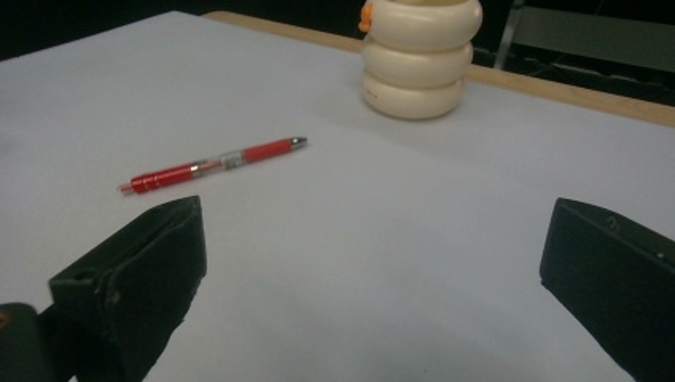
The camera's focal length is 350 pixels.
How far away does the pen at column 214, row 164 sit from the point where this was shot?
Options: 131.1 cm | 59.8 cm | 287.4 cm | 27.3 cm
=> 27.3 cm
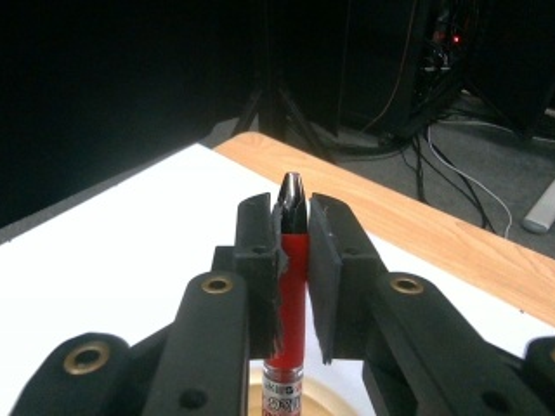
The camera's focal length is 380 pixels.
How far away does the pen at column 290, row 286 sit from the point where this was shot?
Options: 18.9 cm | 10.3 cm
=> 10.3 cm
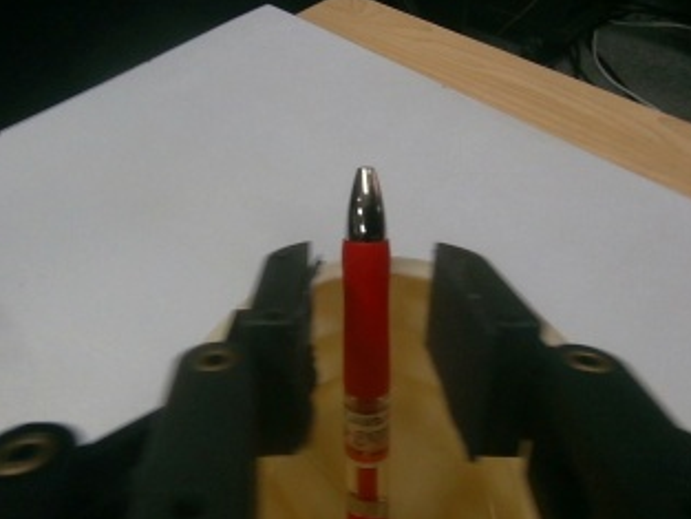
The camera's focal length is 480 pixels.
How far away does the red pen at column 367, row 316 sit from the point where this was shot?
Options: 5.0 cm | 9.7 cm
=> 9.7 cm
